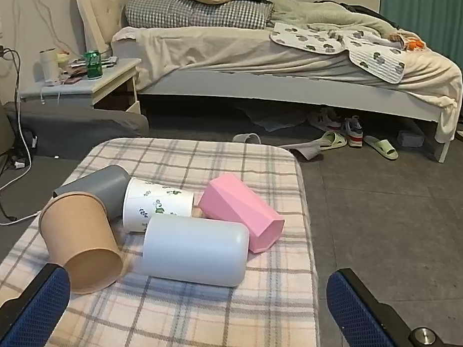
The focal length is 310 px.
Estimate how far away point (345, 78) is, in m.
1.342
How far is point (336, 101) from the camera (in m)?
1.411
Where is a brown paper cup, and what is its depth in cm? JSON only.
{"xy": [73, 223], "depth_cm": 30.5}
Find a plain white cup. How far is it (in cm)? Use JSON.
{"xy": [195, 250], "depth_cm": 29.4}
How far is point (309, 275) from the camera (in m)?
0.328
